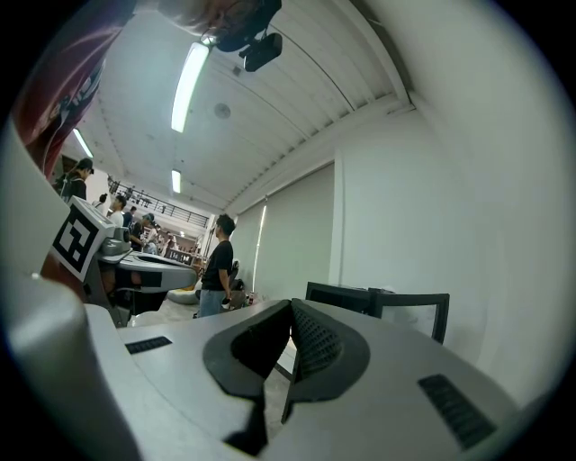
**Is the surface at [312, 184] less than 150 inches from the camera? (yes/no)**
Yes.

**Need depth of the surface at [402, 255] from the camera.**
Around 78 centimetres.

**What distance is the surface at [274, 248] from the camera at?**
Around 230 centimetres.

